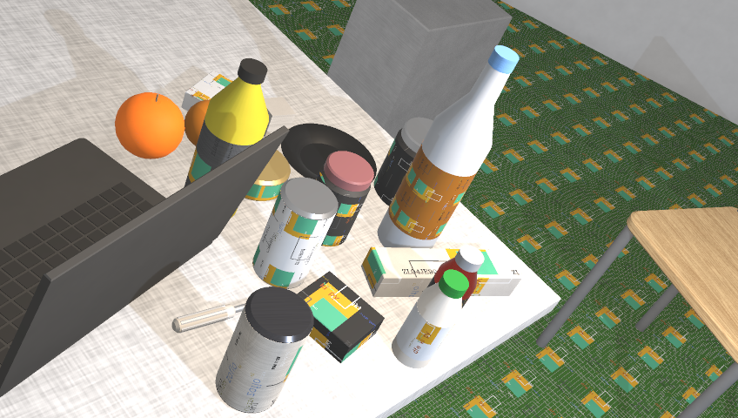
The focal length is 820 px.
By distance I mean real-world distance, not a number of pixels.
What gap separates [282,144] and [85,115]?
256mm

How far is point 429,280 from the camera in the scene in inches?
39.43

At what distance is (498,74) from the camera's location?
908 millimetres

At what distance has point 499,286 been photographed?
1.059 metres

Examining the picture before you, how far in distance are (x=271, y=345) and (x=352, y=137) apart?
1.691ft

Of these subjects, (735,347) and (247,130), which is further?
(735,347)

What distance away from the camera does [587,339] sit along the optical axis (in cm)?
220.4

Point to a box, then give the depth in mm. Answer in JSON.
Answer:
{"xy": [421, 266], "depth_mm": 1008}

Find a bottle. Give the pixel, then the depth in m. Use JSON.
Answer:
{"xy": [430, 320], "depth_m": 0.882}

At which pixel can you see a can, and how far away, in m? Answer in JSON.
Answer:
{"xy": [294, 232], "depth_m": 0.884}

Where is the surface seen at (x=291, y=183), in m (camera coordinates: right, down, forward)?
(-0.085, -0.028, 0.895)

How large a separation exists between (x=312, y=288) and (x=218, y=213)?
5.48 inches

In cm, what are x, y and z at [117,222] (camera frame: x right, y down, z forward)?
(-27.9, 1.5, 91.1)

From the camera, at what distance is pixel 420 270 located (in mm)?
1001

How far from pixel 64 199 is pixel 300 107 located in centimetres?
42.2

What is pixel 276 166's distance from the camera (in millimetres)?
1048

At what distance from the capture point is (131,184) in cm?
96.4

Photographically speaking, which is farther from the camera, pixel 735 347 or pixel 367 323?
pixel 735 347

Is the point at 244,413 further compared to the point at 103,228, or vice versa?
the point at 103,228

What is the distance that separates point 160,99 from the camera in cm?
99.4
